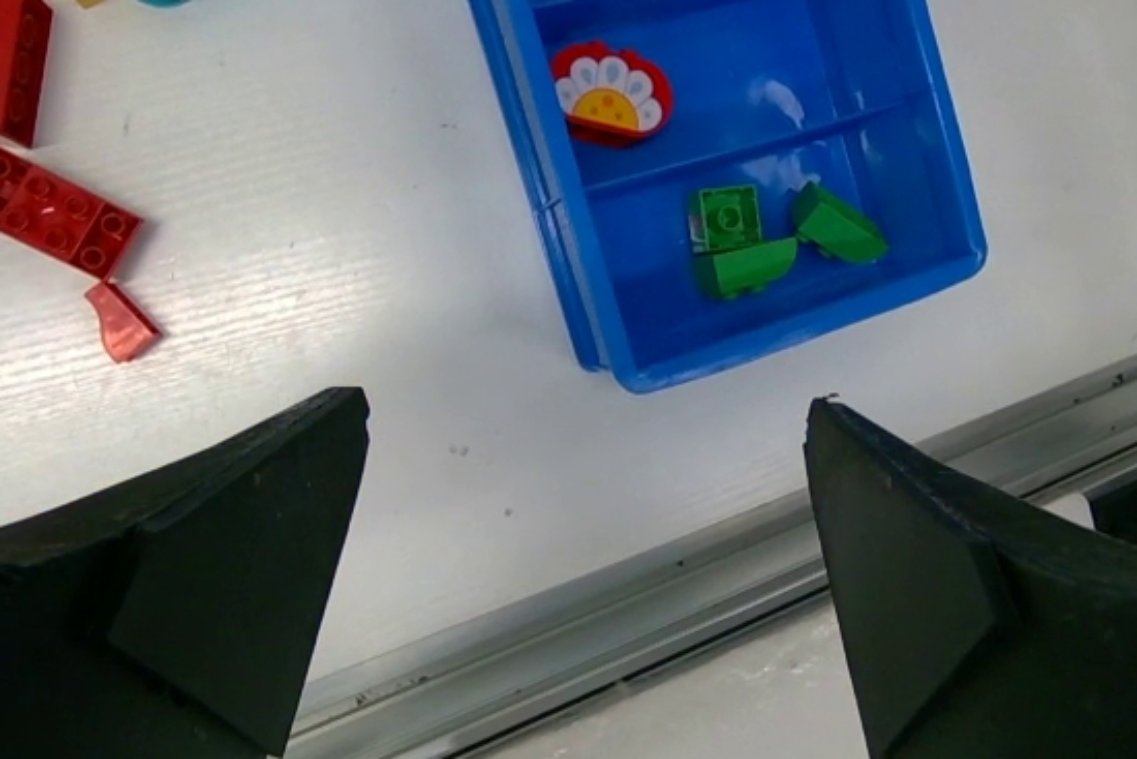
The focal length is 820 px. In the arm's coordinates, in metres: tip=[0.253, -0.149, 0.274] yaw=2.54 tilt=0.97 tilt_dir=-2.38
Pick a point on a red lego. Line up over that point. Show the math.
Red lego: at (5, 19)
Going straight down, the gripper lands at: (446, 381)
Error right in the picture ≈ -0.182 m
Error up in the picture ≈ 0.145 m
Picture right, in the arm's axes = (cos(yaw), sin(yaw)) = (cos(2.54), sin(2.54)) = (-0.824, 0.566)
Picture up, in the arm's axes = (-sin(yaw), cos(yaw)) = (-0.566, -0.824)
Move = error right * picture right + error up * picture up = -0.182 * (-0.824, 0.566) + 0.145 * (-0.566, -0.824) = (0.068, -0.222) m
New position = tip + move = (0.253, -0.149) + (0.068, -0.222) = (0.321, -0.371) m
Distance to move = sqrt(0.068^2 + (-0.222)^2) = 0.232 m
Lined up before moving (within 0.02 m)? 0.232 >= 0.02, so no
